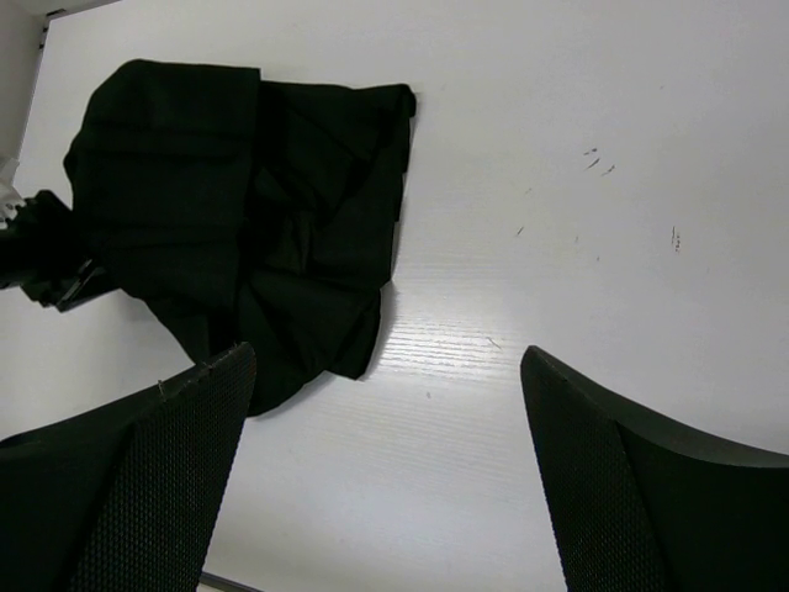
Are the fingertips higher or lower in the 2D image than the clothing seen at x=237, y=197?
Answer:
lower
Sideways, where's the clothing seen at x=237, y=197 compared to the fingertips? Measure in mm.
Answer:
left: 159
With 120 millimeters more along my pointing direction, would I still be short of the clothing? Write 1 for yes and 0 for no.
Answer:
1
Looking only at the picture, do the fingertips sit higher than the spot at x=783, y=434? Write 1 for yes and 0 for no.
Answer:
1
